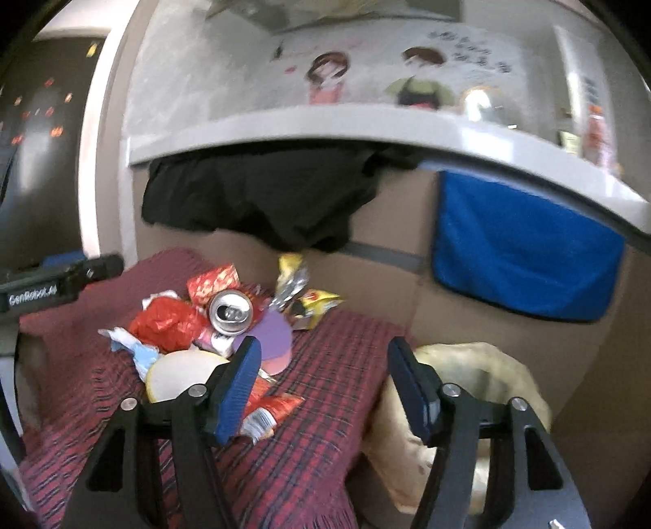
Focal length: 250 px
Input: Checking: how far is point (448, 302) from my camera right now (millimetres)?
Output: 353 millimetres
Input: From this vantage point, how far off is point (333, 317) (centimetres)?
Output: 41.2 centimetres
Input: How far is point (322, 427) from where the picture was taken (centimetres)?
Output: 21.4 centimetres
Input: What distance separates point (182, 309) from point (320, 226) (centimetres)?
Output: 22.3 centimetres
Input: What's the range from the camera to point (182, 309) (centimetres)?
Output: 25.2 centimetres
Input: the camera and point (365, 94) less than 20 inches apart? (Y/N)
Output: N
